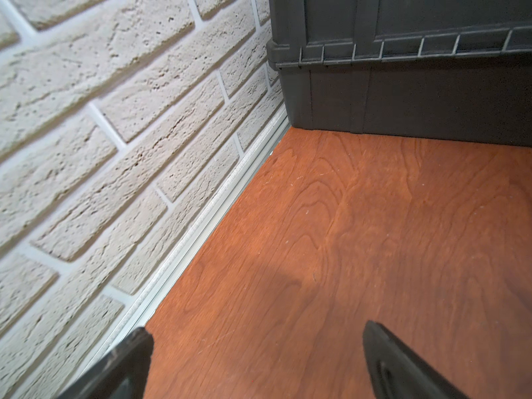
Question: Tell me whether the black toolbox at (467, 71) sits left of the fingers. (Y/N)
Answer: N

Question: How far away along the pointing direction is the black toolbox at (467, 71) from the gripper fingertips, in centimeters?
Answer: roughly 17.7 cm

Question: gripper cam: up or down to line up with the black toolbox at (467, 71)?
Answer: up

